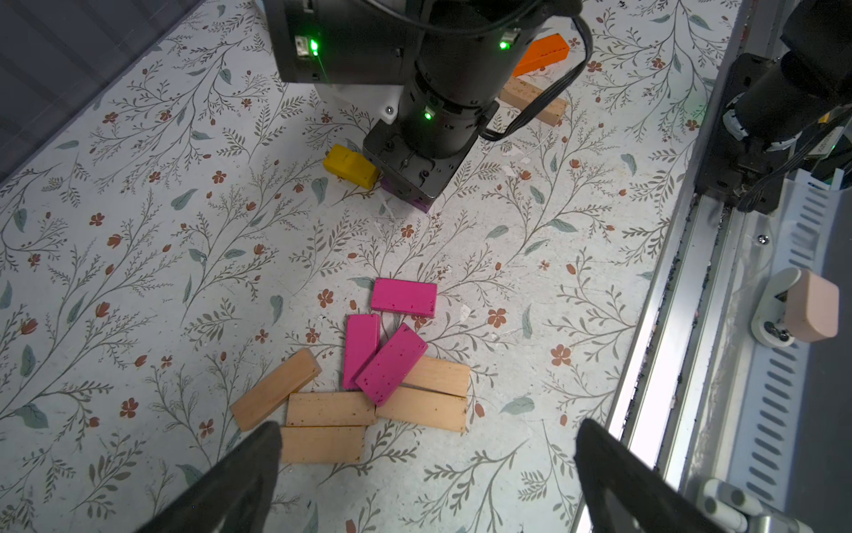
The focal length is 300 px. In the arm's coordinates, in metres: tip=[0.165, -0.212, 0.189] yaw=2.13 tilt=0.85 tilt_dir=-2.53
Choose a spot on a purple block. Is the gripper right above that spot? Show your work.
Purple block: pixel (362, 324)
Going straight down, the gripper lands at: (438, 409)
Error right in the picture ≈ -0.068 m
Error up in the picture ≈ 0.065 m
Picture right, in the arm's axes = (cos(yaw), sin(yaw)) = (cos(2.13), sin(2.13)) = (-0.531, 0.848)
Picture up, in the arm's axes = (-sin(yaw), cos(yaw)) = (-0.848, -0.531)
Move = error right · picture right + error up · picture up = -0.068 · (-0.531, 0.848) + 0.065 · (-0.848, -0.531) = (-0.019, -0.092) m
New position = tip + move = (0.165, -0.212) + (-0.019, -0.092) = (0.146, -0.304) m
Distance to move = √((-0.019)² + (-0.092)²) = 0.094 m
Lined up (within 0.02 m)? 0.094 ≥ 0.02, so no
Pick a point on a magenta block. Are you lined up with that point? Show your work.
Magenta block: pixel (388, 367)
Going straight down, the gripper lands at: (438, 409)
Error right in the picture ≈ -0.039 m
Error up in the picture ≈ 0.029 m
Picture right, in the arm's axes = (cos(yaw), sin(yaw)) = (cos(2.13), sin(2.13)) = (-0.531, 0.848)
Picture up, in the arm's axes = (-sin(yaw), cos(yaw)) = (-0.848, -0.531)
Move = error right · picture right + error up · picture up = -0.039 · (-0.531, 0.848) + 0.029 · (-0.848, -0.531) = (-0.004, -0.048) m
New position = tip + move = (0.165, -0.212) + (-0.004, -0.048) = (0.161, -0.260) m
Distance to move = √((-0.004)² + (-0.048)²) = 0.048 m
Lined up (within 0.02 m)? 0.048 ≥ 0.02, so no
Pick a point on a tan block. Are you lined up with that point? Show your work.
Tan block: pixel (300, 369)
Going straight down, the gripper lands at: (438, 409)
Error right in the picture ≈ -0.121 m
Error up in the picture ≈ 0.030 m
Picture right, in the arm's axes = (cos(yaw), sin(yaw)) = (cos(2.13), sin(2.13)) = (-0.531, 0.848)
Picture up, in the arm's axes = (-sin(yaw), cos(yaw)) = (-0.848, -0.531)
Move = error right · picture right + error up · picture up = -0.121 · (-0.531, 0.848) + 0.030 · (-0.848, -0.531) = (0.039, -0.119) m
New position = tip + move = (0.165, -0.212) + (0.039, -0.119) = (0.204, -0.331) m
Distance to move = √(0.039² + (-0.119)²) = 0.125 m
Lined up (within 0.02 m)? 0.125 ≥ 0.02, so no
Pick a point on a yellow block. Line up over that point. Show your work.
Yellow block: pixel (344, 163)
Going straight down, the gripper lands at: (438, 409)
Error right in the picture ≈ -0.098 m
Error up in the picture ≈ 0.231 m
Picture right, in the arm's axes = (cos(yaw), sin(yaw)) = (cos(2.13), sin(2.13)) = (-0.531, 0.848)
Picture up, in the arm's axes = (-sin(yaw), cos(yaw)) = (-0.848, -0.531)
Move = error right · picture right + error up · picture up = -0.098 · (-0.531, 0.848) + 0.231 · (-0.848, -0.531) = (-0.144, -0.206) m
New position = tip + move = (0.165, -0.212) + (-0.144, -0.206) = (0.021, -0.418) m
Distance to move = √((-0.144)² + (-0.206)²) = 0.251 m
Lined up to begin with (within 0.02 m)? 0.251 ≥ 0.02, so no
